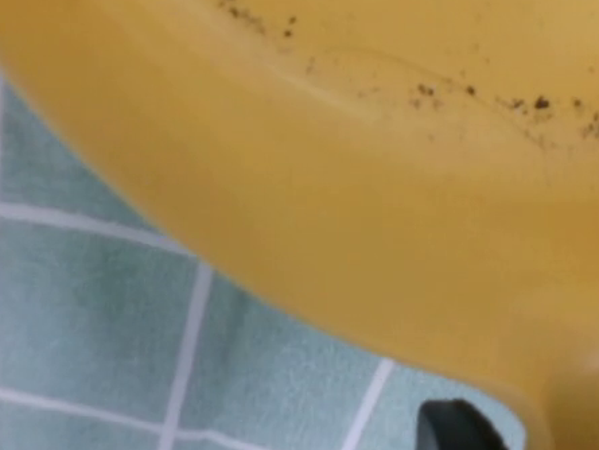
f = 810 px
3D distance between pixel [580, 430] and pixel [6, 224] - 128 millimetres.
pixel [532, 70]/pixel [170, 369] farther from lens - Pixel [170, 369].
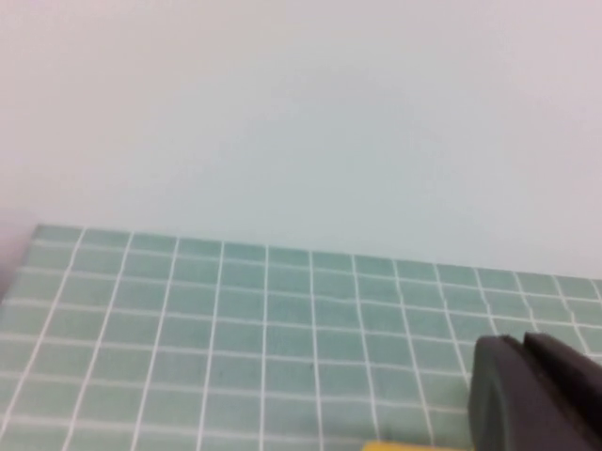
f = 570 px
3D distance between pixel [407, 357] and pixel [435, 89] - 266 millimetres.
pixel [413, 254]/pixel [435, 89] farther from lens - Pixel [413, 254].
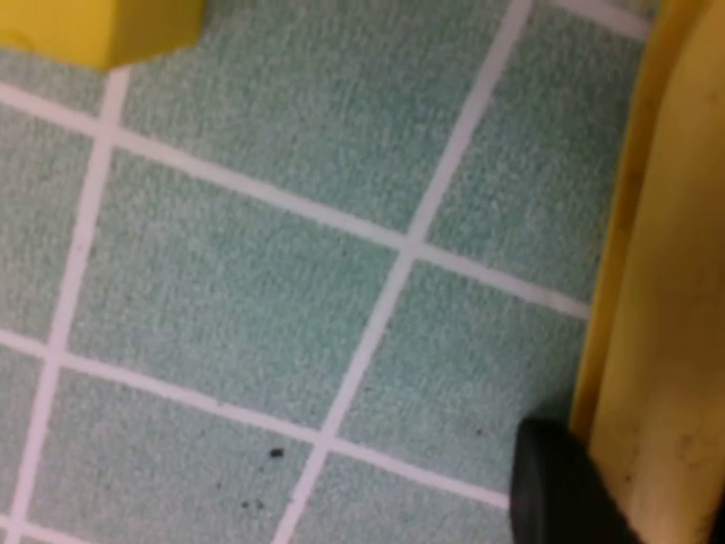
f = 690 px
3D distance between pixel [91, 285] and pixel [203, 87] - 37 millimetres.
